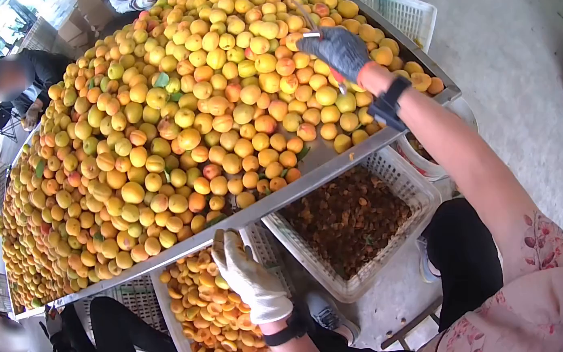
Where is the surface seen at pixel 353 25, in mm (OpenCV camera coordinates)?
(168, -342, 480)

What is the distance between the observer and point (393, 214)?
2.361 ft

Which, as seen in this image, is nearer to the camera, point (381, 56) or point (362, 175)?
point (381, 56)

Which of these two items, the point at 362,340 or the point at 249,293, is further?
the point at 362,340

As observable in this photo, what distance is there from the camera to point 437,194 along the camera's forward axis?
517 mm

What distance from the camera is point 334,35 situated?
31.5 centimetres

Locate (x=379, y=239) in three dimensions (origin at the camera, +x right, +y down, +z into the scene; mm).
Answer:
(295, 197, 696)

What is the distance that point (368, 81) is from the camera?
0.307 m

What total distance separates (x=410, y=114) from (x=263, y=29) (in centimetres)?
34.2

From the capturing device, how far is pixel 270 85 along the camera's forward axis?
1.623 feet

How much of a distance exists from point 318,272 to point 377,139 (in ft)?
1.067

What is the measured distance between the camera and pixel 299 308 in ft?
1.202

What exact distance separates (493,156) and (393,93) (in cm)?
15.9

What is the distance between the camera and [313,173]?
0.427 meters

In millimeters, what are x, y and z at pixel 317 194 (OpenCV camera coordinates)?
(121, 64, 830)

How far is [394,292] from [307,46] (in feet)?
2.491

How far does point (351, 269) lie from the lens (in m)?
0.724

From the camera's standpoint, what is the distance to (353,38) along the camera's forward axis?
12.57 inches

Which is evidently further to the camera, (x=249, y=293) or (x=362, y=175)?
(x=362, y=175)

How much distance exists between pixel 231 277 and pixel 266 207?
0.153 m

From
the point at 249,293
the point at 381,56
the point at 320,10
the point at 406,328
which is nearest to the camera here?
the point at 249,293

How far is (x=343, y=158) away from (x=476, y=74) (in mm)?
921

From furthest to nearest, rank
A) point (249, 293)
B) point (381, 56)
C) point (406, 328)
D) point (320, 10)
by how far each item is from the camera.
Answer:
point (406, 328) → point (320, 10) → point (381, 56) → point (249, 293)
